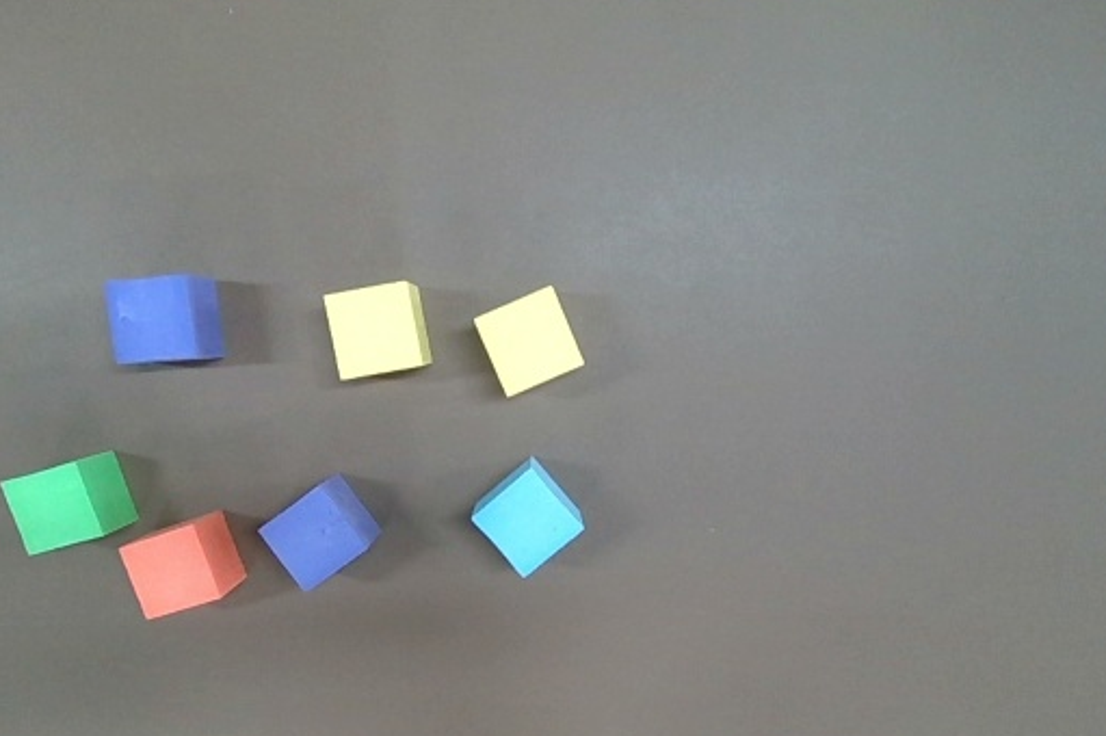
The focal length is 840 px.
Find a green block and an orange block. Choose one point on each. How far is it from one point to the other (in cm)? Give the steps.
Green block: at (74, 503), depth ~ 61.8 cm
Orange block: at (180, 568), depth ~ 62.9 cm
Difference across the image ~ 9.0 cm
Depth difference = 62.9 - 61.8 = 1.1 cm
Straight-line distance = sqrt(difference across the image**2 + depth difference**2) = sqrt(9.0**2 + 1.1**2) = 9.1 cm
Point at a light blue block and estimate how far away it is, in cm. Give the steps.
Position in the image: (527, 514)
Opposite edges: (498, 483), (557, 552)
Size in pixels = sqrt((557 - 498)**2 + (552 - 483)**2) = 91 px
Physical size ~ 6.7 cm
Distance from the camera = focal length * physical size / size in pixels = 840 * 6.7 / 91 = 61.8 cm
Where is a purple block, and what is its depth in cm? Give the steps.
Position in the image: (325, 529)
Opposite edges: (282, 562), (360, 504)
Size in pixels = sqrt((360 - 282)**2 + (562 - 504)**2) = 97 px
Physical size ~ 7.3 cm
Distance from the camera = focal length * physical size / size in pixels = 840 * 7.3 / 97 = 63.2 cm
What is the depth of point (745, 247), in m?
0.636
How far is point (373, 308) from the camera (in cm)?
59.0
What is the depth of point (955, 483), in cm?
66.4
